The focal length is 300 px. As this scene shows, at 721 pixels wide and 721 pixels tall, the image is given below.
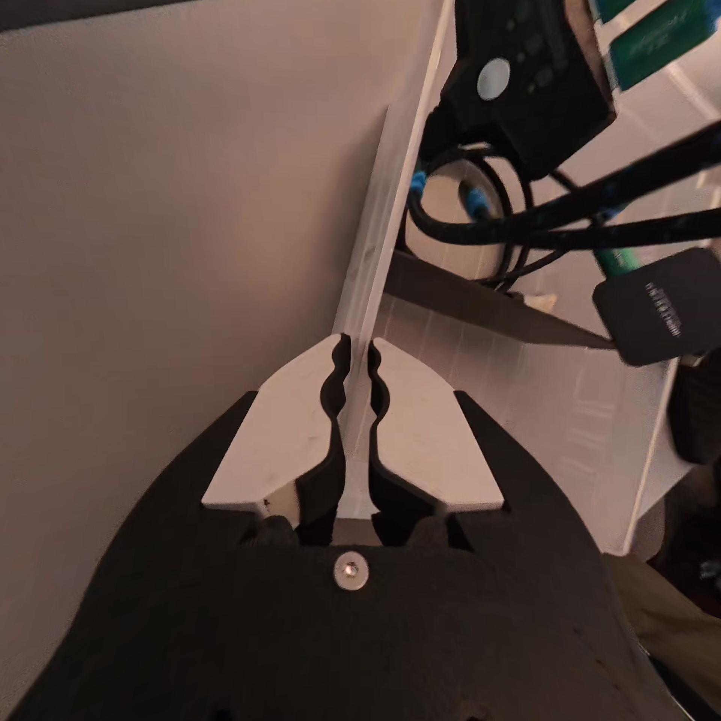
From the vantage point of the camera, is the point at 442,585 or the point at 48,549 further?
the point at 48,549

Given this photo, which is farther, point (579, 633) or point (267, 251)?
point (267, 251)

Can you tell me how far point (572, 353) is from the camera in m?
0.26

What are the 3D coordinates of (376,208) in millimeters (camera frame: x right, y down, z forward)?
(9, -83, 165)

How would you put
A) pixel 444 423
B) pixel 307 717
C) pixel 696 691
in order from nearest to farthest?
pixel 307 717, pixel 444 423, pixel 696 691

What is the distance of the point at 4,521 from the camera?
0.17 meters

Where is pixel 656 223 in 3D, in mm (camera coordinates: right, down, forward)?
(82, -38, 84)

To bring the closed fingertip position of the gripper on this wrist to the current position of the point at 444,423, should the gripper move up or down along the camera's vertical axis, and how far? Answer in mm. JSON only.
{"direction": "down", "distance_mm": 27}

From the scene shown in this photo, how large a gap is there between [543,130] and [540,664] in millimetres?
174

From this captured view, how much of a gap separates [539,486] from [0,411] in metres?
0.25

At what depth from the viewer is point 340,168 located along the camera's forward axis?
0.21 metres

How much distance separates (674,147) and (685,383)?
16.52 inches

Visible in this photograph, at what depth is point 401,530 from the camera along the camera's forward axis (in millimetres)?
235

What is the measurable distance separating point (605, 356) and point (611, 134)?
0.607 ft

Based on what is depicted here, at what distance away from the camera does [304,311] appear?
0.704ft

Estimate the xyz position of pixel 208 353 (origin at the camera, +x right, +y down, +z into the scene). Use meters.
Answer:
(-0.099, -0.005, 0.196)

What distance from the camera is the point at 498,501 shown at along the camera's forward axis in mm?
64

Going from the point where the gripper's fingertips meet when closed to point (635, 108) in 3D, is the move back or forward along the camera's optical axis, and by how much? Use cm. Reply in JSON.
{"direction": "forward", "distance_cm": 9.9}

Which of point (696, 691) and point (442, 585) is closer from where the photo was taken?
point (442, 585)

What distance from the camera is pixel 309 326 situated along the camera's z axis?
0.711 ft

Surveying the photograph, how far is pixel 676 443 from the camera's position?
1.233ft

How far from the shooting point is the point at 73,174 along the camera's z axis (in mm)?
166

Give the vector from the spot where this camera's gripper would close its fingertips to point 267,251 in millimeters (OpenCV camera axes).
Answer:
(-62, -64, 59)

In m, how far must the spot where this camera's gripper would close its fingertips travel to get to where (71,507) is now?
0.20

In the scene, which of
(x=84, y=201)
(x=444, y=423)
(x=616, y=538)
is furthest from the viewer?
(x=616, y=538)

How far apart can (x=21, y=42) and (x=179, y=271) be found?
12.8 centimetres

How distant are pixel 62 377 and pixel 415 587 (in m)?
0.22
